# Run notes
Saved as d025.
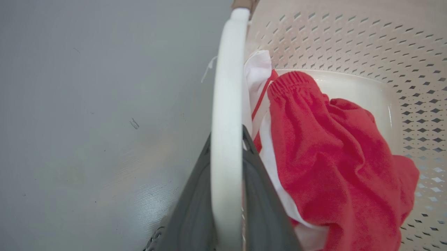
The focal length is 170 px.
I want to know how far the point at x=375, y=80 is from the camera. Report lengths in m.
approx. 0.26 m
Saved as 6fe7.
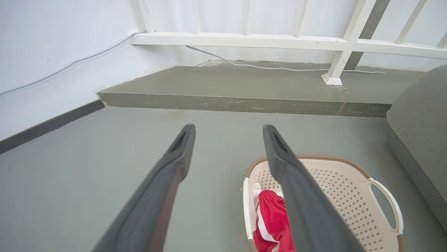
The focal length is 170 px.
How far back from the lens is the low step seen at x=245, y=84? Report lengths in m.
approx. 0.76 m
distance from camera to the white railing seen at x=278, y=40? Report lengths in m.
approx. 0.65 m
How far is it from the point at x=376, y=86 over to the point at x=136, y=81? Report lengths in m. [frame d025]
approx. 0.45 m
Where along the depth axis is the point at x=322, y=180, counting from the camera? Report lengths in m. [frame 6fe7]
approx. 0.46 m
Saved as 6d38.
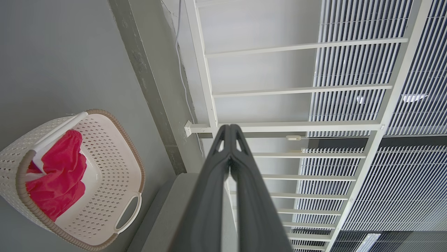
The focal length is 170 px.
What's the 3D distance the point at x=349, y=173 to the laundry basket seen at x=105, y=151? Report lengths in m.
approx. 1.34 m
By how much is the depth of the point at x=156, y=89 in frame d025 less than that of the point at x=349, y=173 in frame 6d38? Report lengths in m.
0.73 m
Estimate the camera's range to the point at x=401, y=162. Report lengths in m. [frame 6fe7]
approx. 0.51 m
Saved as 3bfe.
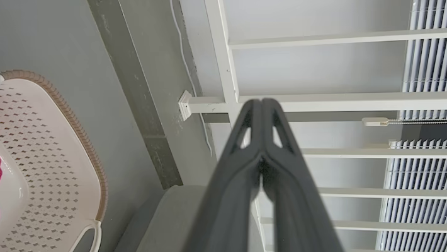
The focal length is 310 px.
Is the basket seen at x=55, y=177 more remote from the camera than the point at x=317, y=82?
no
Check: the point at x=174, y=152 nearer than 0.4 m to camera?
no
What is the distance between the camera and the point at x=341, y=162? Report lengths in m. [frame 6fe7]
approx. 0.41 m
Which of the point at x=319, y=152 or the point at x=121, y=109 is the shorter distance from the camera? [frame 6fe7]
the point at x=319, y=152
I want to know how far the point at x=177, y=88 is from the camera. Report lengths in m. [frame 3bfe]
approx. 0.98 m
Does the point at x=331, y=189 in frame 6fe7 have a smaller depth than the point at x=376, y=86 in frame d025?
no
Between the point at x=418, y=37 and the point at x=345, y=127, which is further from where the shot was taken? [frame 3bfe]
the point at x=345, y=127
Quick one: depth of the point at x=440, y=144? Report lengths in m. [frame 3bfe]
approx. 1.05 m
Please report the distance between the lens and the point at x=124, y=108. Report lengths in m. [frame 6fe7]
approx. 0.75 m
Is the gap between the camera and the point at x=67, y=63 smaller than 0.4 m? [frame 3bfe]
no
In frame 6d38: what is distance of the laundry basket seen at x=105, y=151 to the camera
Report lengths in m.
approx. 0.48 m
